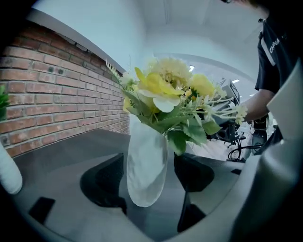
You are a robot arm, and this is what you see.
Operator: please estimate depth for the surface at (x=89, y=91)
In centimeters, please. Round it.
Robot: 48 centimeters
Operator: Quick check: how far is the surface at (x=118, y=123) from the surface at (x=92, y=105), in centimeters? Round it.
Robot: 47 centimeters
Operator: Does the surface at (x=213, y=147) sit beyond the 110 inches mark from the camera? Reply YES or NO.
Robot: NO
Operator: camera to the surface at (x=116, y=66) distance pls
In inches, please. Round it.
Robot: 25 inches
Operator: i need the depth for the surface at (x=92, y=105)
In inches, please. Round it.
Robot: 21 inches
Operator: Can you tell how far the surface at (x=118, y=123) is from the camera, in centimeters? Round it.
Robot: 97 centimeters
